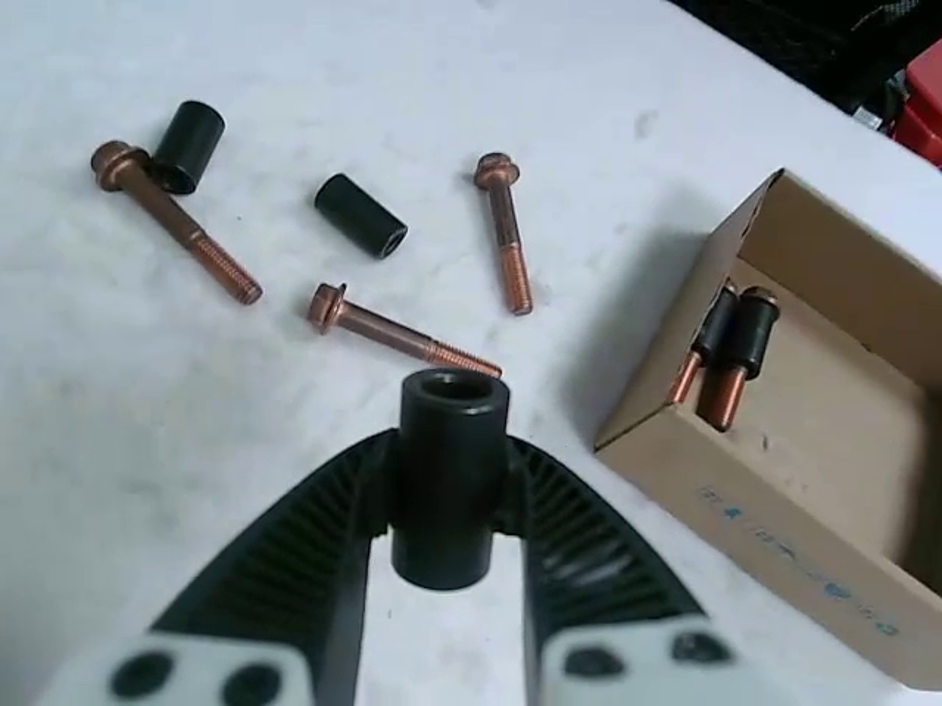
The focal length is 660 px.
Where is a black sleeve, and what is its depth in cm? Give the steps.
Pixel: (449, 502)
Opposite edges: (445, 590), (457, 369)
Apparent span = sqrt((457 - 445)**2 + (590 - 369)**2) = 221 px
True span ~ 4.2 cm
Distance = focal length * true span / apparent span = 660 * 4.2 / 221 = 12.5 cm
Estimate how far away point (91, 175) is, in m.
0.239
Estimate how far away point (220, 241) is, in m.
0.241
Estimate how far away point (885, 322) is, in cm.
30.2
